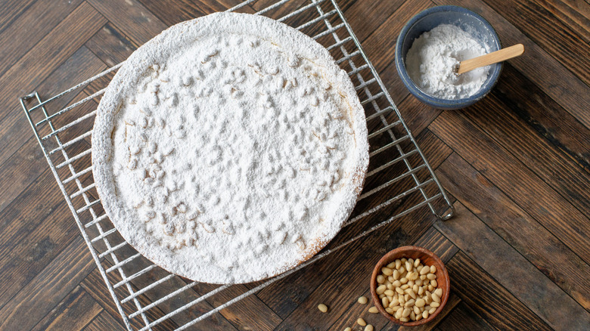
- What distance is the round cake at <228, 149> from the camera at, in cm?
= 43.1
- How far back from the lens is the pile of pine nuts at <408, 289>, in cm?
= 47.0
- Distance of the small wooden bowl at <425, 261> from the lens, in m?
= 0.476
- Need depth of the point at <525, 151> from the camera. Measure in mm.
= 511
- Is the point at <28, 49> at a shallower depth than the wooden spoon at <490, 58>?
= No
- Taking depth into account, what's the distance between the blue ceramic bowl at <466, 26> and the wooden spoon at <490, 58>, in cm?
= 5.3
